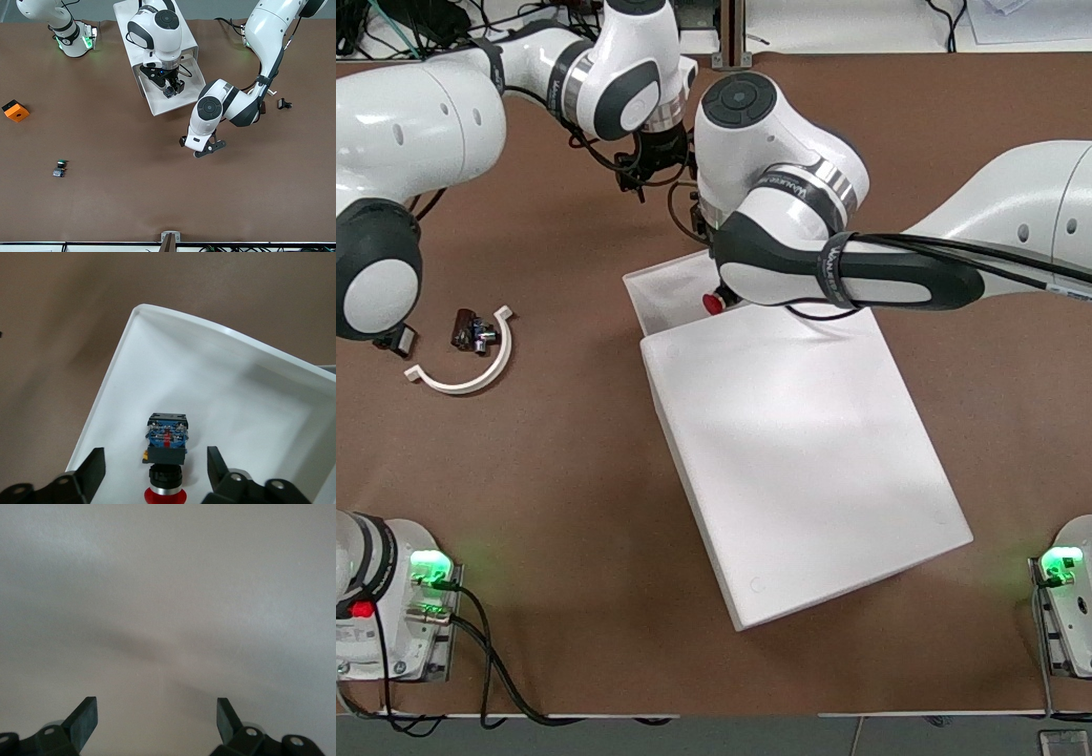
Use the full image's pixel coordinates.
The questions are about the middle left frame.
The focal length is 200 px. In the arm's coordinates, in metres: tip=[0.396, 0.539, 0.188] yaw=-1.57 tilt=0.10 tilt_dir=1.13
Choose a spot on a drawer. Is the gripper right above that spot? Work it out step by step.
Drawer: pixel (220, 378)
Going straight down, the gripper lands at: (156, 451)
Gap right in the picture ≈ 0.059 m
Gap up in the picture ≈ 0.056 m
Picture right, in the arm's axes = (cos(yaw), sin(yaw)) = (cos(-1.57), sin(-1.57)) = (0.001, -1.000)
Picture up, in the arm's axes = (-sin(yaw), cos(yaw)) = (1.000, 0.001)
Move = gap right × picture right + gap up × picture up = 0.059 × (0.001, -1.000) + 0.056 × (1.000, 0.001) = (0.056, -0.059) m
New position = tip + move = (0.396, 0.539) + (0.056, -0.059) = (0.452, 0.480) m
Distance to move = √(0.056² + (-0.059)²) = 0.081 m
Lined up (within 0.02 m)? 0.081 ≥ 0.02, so no
